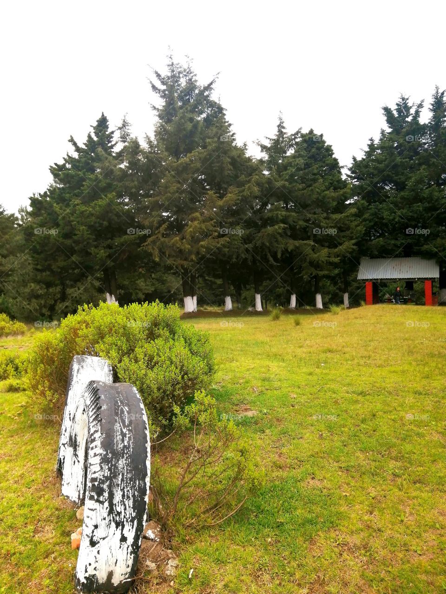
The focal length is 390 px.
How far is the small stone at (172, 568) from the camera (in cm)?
311.5
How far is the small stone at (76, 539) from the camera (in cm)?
338.3
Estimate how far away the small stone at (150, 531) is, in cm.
336.7
